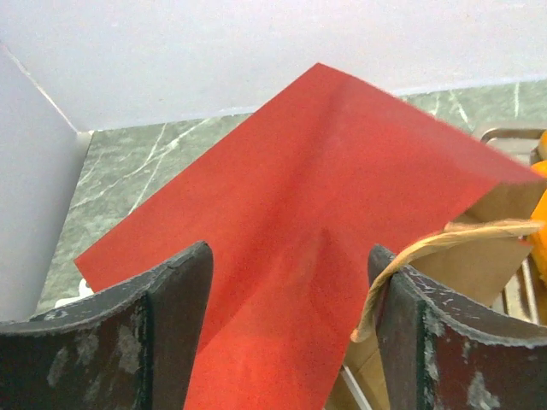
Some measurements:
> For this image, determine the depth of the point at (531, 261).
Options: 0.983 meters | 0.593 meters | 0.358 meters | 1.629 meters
0.358 meters
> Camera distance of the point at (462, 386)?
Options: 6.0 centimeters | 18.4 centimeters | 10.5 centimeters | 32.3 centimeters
6.0 centimeters
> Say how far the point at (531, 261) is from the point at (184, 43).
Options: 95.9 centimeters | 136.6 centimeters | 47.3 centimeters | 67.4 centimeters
47.3 centimeters
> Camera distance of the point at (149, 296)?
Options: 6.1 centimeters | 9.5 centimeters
9.5 centimeters
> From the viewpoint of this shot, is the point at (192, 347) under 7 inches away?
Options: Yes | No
Yes
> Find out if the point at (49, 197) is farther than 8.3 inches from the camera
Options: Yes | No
Yes
